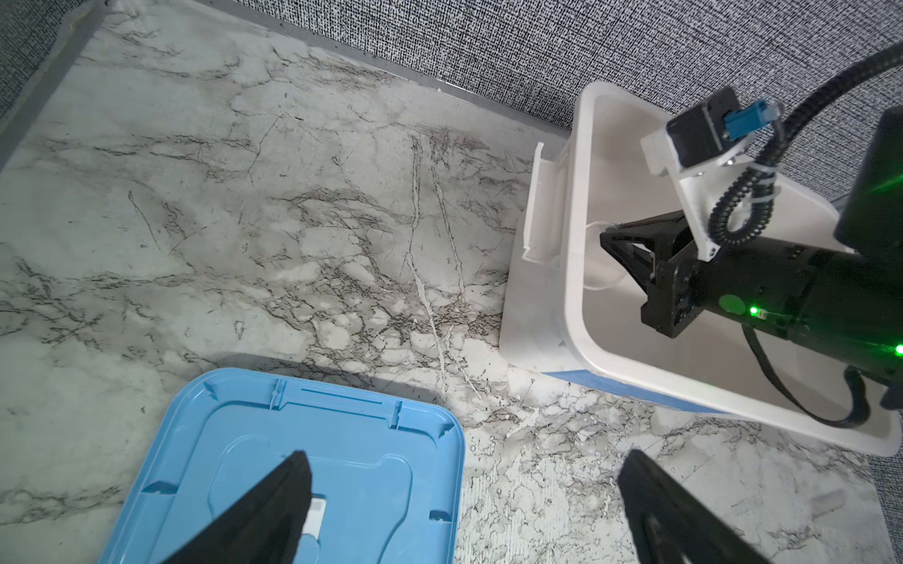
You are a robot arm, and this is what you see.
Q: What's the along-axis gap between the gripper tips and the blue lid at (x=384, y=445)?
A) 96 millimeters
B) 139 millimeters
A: B)
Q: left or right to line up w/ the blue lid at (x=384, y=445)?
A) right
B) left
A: B)
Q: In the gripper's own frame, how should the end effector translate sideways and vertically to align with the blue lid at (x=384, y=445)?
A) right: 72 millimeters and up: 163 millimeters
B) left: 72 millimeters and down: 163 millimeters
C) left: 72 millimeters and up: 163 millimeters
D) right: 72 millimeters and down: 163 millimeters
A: B)
